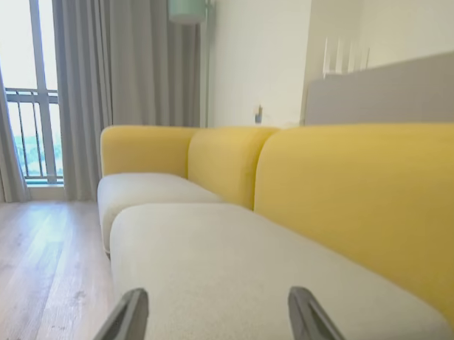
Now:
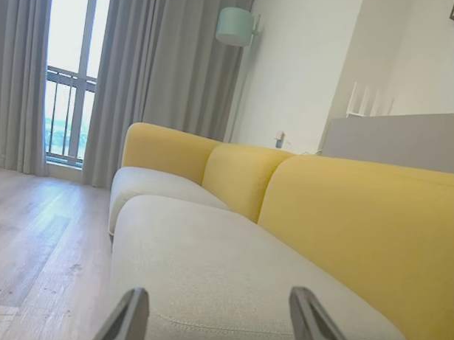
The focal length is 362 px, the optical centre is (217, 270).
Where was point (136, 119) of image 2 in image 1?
[107, 122]
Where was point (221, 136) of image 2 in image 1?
[196, 122]
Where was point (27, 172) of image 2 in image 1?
[10, 201]
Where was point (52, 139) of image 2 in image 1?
[27, 161]
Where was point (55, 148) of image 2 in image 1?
[32, 170]
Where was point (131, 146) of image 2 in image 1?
[108, 152]
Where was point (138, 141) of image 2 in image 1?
[114, 146]
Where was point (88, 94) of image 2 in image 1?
[52, 106]
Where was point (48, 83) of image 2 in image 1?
[9, 104]
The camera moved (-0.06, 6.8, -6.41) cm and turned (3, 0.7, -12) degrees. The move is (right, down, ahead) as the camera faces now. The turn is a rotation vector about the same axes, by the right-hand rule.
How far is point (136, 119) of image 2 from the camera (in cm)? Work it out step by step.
In image 1: (107, 122)
Lens distortion: small
Corrected for the turn = (107, 122) rotated by (-3, -0.7, 12) degrees = (135, 124)
Shift in y = 124 - 119 = 5 px, too small to triangulate
Depth by eye ~ 329.2 cm
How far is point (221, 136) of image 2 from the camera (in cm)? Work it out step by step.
In image 1: (196, 122)
Lens distortion: small
Corrected for the turn = (196, 122) rotated by (-3, -0.7, 12) degrees = (221, 142)
Shift in y = 142 - 136 = 6 px, too small to triangulate
Depth by eye ~ 353.8 cm
